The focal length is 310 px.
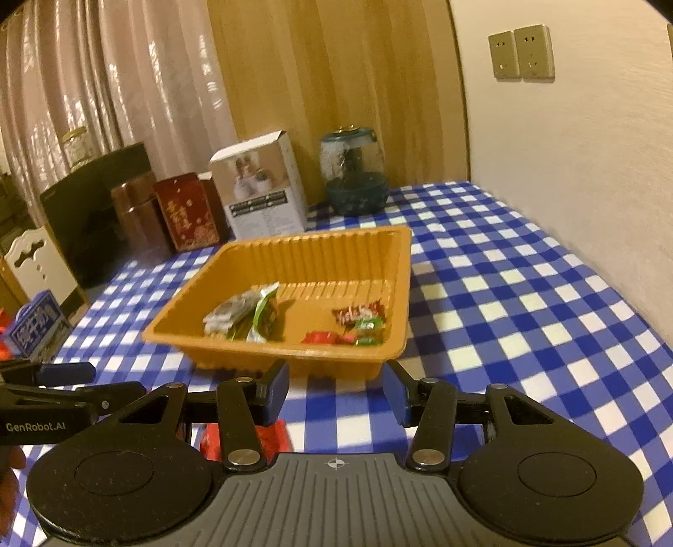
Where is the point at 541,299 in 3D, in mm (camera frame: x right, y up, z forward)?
(239, -10, 311)

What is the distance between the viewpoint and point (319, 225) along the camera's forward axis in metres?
0.594

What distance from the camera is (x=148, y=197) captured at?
1.808ft

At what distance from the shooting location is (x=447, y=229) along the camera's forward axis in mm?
489

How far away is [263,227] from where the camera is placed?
1.866 ft

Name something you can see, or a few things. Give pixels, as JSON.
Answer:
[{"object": "blue box", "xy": [38, 324]}, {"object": "red snack", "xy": [269, 433]}]

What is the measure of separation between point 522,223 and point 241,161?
0.492m

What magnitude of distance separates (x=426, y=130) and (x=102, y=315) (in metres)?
0.768

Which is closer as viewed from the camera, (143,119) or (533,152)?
(533,152)

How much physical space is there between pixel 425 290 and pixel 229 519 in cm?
35.8

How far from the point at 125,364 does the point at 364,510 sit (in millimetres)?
431

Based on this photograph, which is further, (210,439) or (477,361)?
(477,361)

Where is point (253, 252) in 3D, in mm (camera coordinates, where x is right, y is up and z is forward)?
(-118, 55, 437)

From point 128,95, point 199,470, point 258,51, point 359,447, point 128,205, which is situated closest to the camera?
point 199,470

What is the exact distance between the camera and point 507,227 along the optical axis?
463 mm

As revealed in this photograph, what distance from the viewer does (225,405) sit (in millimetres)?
77

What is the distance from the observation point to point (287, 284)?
0.441 m

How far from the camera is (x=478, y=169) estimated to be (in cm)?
62.3
